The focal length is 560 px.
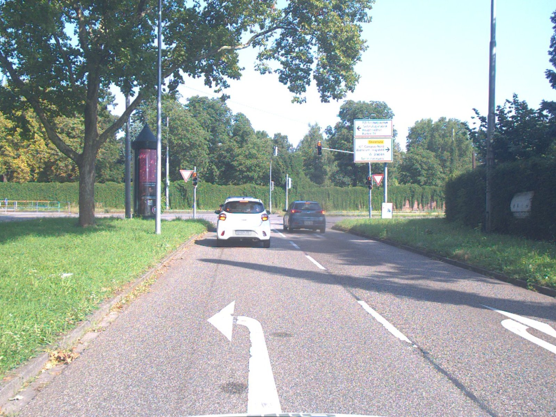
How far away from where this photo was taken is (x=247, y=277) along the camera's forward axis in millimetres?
10721

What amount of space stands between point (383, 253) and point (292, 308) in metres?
8.88

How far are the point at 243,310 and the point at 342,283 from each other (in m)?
3.10

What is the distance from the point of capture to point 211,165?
7439cm

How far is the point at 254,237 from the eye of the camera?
56.2 feet

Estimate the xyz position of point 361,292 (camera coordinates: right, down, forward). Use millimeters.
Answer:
(1393, 1324, 9392)

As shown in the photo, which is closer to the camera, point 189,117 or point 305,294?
point 305,294

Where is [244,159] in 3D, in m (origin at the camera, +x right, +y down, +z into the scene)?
(-4.27, -6.01, 72.01)

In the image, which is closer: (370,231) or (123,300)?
(123,300)

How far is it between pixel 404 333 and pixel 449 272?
20.5 ft

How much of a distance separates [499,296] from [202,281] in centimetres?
509

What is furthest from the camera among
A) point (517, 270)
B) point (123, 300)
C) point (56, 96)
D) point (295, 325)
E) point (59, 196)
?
point (59, 196)

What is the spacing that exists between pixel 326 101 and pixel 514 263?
46.8 ft

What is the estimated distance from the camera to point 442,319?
24.1 feet

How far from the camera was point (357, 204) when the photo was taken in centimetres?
7229

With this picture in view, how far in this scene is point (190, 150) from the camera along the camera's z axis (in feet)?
223

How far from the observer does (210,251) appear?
646 inches

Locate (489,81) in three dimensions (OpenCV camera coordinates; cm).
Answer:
(825, -475, 2213)

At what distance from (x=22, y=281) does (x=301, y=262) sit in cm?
716

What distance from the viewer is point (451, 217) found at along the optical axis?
27846mm

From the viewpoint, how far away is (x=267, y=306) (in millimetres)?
7966

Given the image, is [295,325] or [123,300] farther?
[123,300]

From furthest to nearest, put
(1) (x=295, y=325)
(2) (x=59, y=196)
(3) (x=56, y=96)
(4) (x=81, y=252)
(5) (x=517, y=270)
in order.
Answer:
(2) (x=59, y=196), (3) (x=56, y=96), (4) (x=81, y=252), (5) (x=517, y=270), (1) (x=295, y=325)
